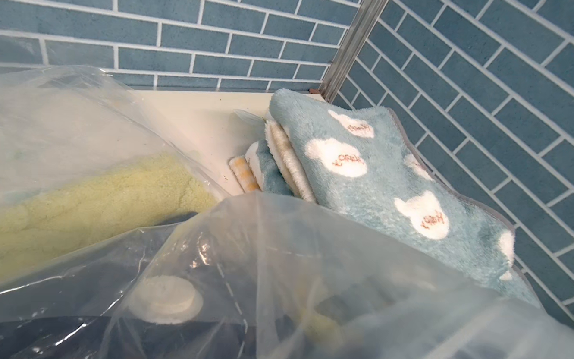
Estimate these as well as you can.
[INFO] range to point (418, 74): 23.4 in
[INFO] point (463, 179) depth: 22.0 in
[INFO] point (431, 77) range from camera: 22.8 in
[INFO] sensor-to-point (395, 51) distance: 24.5 in
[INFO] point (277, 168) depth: 14.7 in
